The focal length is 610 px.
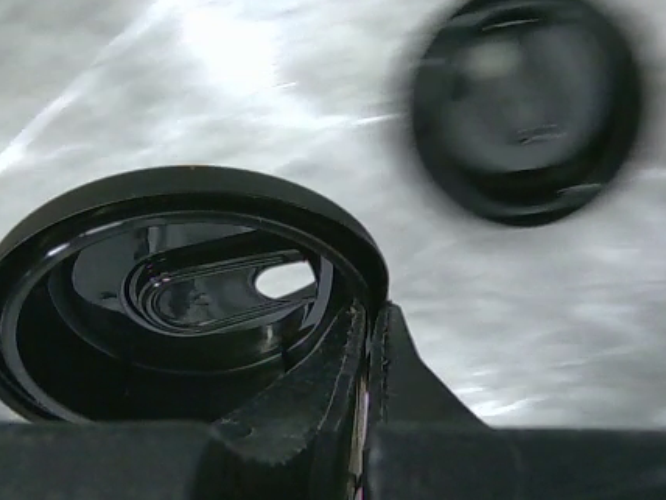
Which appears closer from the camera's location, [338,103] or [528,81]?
[528,81]

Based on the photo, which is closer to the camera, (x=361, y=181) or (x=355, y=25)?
(x=355, y=25)

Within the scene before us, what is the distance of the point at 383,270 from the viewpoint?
0.468 ft

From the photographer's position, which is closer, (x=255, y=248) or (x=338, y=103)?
(x=255, y=248)

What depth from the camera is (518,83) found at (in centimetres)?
22.0

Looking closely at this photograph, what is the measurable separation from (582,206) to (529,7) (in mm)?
80

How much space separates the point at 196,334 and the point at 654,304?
0.195m

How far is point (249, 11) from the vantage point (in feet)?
0.773

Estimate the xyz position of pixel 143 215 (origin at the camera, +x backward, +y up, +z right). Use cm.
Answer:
(-12.6, 0.7, -3.7)

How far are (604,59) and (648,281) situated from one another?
0.097m

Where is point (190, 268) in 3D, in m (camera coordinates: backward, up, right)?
(-0.151, -0.004, -0.034)

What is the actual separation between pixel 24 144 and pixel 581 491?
30.0 centimetres

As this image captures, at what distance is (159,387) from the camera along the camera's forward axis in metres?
0.165

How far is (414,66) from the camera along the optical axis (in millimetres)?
231

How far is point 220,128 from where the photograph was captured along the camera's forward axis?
0.260 metres

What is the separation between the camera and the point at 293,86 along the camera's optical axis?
9.65 inches

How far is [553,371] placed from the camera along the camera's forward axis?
10.97 inches

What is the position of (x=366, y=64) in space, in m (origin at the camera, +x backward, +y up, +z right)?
(-0.235, 0.071, 0.013)

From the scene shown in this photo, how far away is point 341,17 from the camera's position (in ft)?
0.751

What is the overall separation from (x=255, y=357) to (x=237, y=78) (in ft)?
0.417

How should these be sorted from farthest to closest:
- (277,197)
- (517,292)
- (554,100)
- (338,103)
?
(517,292) → (338,103) → (554,100) → (277,197)

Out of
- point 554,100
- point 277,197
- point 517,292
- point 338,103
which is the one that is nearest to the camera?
point 277,197

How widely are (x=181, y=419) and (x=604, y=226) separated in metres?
0.178
